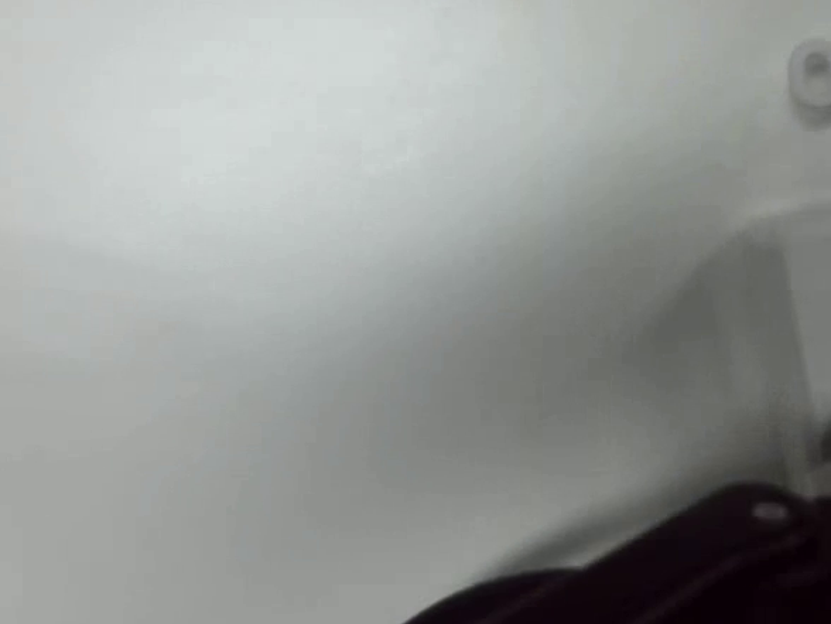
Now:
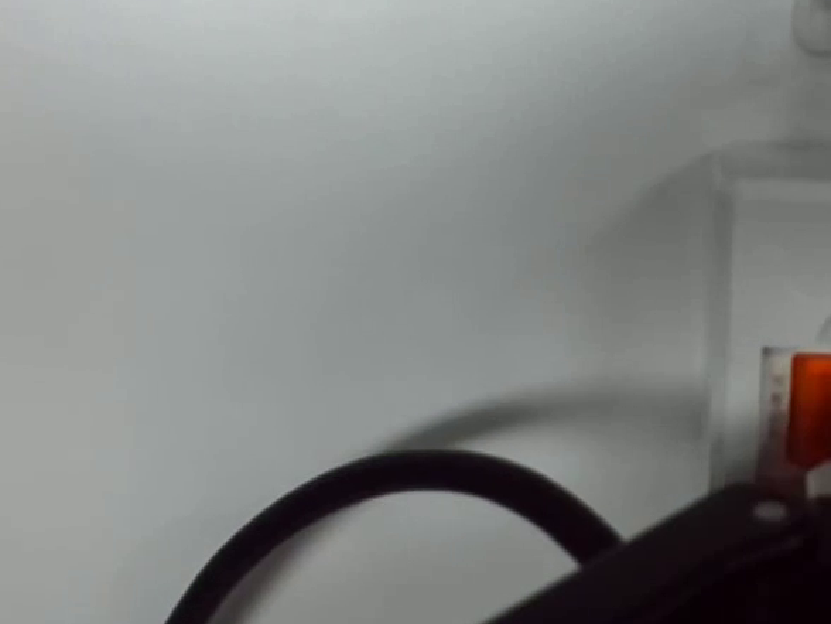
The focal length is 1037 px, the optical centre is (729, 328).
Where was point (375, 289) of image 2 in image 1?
[438, 424]
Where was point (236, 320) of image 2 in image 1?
[306, 484]
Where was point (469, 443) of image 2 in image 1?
[555, 564]
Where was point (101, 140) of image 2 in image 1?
[155, 331]
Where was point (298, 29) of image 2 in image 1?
[332, 187]
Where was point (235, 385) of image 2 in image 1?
[312, 552]
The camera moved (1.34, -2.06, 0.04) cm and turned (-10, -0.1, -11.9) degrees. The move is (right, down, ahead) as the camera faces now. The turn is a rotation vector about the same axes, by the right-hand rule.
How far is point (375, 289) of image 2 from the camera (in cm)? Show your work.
In image 1: (438, 424)
Lens distortion: small
Corrected for the turn = (438, 424) rotated by (10, 0.1, 11.9) degrees = (444, 182)
Shift in y = 182 - 289 = -107 px
Pixels from centre = 182 - 328 = -146 px
Depth = (focal length × move down - pixels from centre × move ahead) / shift = (1037 × (-2.06) - (-146) × 0.04) / (-107) = (-2136.22 - (-5.84)) / (-107) = -2130.38 / (-107) = 19.9 cm
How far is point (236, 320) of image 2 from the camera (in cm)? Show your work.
In image 1: (306, 484)
Lens distortion: small
Corrected for the turn = (306, 484) rotated by (10, 0.1, 11.9) degrees = (305, 213)
Shift in y = 213 - 320 = -107 px
Pixels from centre = 213 - 328 = -115 px
Depth = (focal length × move down - pixels from centre × move ahead) / shift = (1037 × (-2.06) - (-115) × 0.04) / (-107) = (-2136.22 - (-4.6)) / (-107) = -2131.62 / (-107) = 19.9 cm
